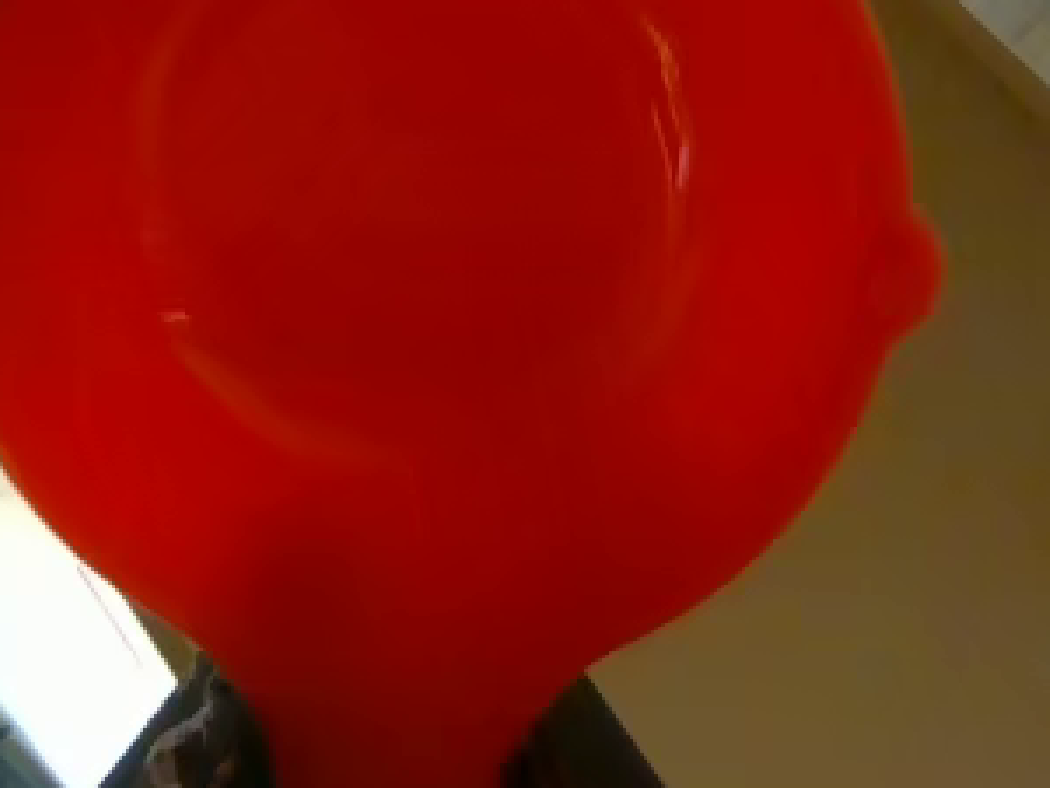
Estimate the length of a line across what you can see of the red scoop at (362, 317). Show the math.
Physical size ~ 6.0 cm
Edge pixels: (48, 519), (858, 0)
Size in the image = sqrt((858 - 48)**2 + (519 - 0)**2) = 962 px
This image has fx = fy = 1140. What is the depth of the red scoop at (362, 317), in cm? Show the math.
Distance = focal length * physical size / size in the image = 1140 * 6.0 / 962 = 7.1 cm
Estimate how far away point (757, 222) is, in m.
0.071
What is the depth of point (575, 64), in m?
0.074
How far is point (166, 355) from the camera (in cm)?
7.6
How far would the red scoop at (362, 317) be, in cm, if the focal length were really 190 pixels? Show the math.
Distance = focal length * physical size / size in the image = 190 * 6.0 / 962 = 1.2 cm
